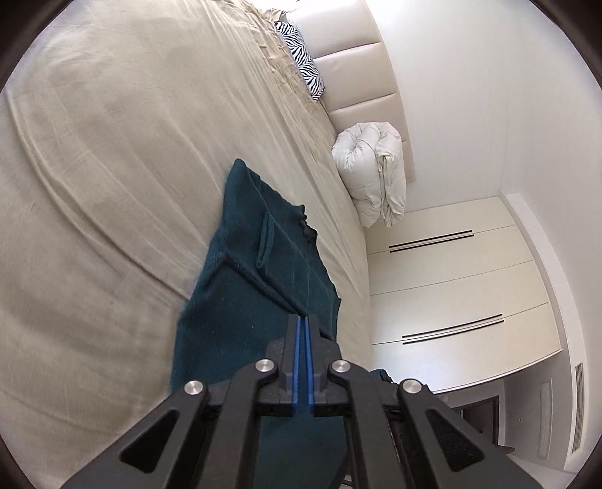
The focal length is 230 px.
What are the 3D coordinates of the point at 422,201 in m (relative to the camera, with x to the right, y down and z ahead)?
(1.515, -0.702, 2.519)

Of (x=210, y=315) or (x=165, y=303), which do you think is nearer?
(x=165, y=303)

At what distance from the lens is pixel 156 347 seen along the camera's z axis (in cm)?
15.7

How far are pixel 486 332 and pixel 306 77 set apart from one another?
2.487m

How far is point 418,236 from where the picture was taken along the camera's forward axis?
243.3 cm

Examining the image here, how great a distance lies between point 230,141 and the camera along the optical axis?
319 millimetres

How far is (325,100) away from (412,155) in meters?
1.070

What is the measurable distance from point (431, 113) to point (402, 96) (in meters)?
0.334

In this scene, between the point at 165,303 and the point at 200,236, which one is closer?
the point at 165,303

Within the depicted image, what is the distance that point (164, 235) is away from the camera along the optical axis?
7.33 inches

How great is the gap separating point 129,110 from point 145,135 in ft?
0.115

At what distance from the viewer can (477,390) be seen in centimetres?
225.3

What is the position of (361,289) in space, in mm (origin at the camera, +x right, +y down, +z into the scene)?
(333, 173, 1220)

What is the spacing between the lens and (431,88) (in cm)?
137.3

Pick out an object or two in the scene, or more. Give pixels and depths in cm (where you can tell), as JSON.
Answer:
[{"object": "zebra-print pillow", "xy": [301, 64], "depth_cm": 110.7}, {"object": "dark teal knit sweater", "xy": [244, 300], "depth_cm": 28.8}, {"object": "beige bed", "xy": [112, 149]}, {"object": "padded headboard", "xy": [357, 75], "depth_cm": 136.3}, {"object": "rolled white duvet", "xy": [372, 177], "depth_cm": 136.0}]

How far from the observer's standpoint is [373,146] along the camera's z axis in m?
1.337

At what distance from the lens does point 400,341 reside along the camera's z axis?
72.97 inches

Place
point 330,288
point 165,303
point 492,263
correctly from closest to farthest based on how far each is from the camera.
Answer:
point 165,303, point 330,288, point 492,263
